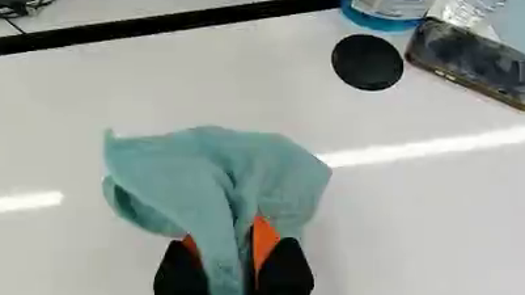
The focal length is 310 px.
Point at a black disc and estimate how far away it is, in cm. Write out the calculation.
Position in the image: (367, 62)
Edge pixels: (333, 62), (402, 62)
Size in pixels = 402 - 333 = 69 px
Real size ≈ 8.9 cm
Distance from the camera = focal length · real size / size in pixels = 310 · 8.9 / 69 = 40.0 cm
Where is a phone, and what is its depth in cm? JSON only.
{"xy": [469, 59], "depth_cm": 39.0}
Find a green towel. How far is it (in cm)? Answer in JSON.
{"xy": [200, 182], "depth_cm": 14.3}
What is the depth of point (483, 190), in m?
0.340
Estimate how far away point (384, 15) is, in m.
0.395
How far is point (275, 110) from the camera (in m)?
0.379
